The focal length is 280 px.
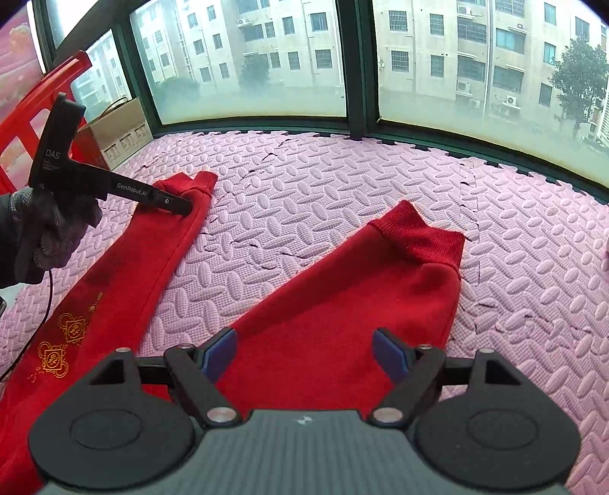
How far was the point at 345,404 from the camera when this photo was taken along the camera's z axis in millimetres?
149

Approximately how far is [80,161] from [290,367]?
842 millimetres

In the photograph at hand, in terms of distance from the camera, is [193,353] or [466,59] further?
[466,59]

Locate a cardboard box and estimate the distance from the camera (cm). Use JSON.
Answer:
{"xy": [122, 130], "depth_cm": 56.8}

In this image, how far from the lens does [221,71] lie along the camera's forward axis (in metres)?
0.50

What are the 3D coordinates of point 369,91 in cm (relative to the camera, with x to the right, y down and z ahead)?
(10.8, -28.4, 39.7)

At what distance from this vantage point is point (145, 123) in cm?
62.6

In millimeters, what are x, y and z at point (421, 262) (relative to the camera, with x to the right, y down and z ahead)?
(94, -1, 211)

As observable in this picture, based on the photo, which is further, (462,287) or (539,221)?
(539,221)

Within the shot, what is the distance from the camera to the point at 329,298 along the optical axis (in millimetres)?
210

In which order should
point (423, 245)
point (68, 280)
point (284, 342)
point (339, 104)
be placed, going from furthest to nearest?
point (339, 104) → point (68, 280) → point (423, 245) → point (284, 342)

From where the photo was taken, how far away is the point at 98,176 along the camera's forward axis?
19.0cm

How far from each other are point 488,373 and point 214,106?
708 millimetres

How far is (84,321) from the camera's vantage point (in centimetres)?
22.6

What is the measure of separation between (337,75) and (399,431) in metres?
0.52

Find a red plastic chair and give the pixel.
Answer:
(23, 126)

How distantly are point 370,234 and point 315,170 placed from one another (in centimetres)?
18.2

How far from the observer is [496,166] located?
34.0cm

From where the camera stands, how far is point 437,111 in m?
0.39
